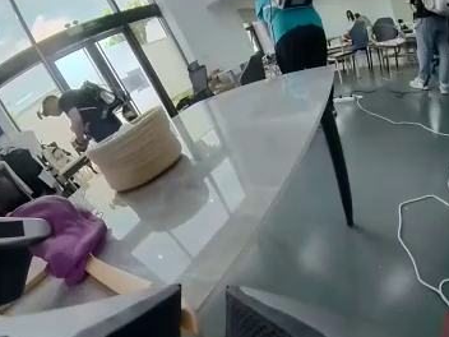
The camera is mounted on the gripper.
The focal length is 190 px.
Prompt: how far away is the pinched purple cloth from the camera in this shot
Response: 21.4 cm.

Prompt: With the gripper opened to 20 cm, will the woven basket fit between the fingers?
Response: Yes.

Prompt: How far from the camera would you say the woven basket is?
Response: 27.4 cm.

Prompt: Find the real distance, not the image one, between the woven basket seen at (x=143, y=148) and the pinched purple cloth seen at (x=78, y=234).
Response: 14.8 cm.

